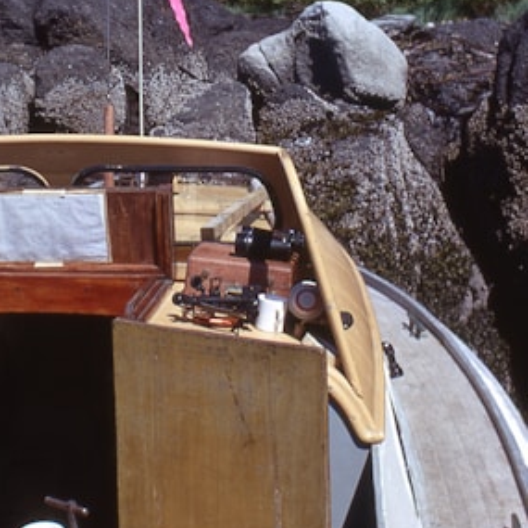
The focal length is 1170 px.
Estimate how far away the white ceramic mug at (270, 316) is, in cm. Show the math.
Endpoints: (270, 294), (270, 334)
Physical size ≈ 12.3 cm
Size in the image = 334 - 294 = 40 px
Depth = focal length × physical size / size in the image = 1170 × 12.3 / 40 = 359.8 cm
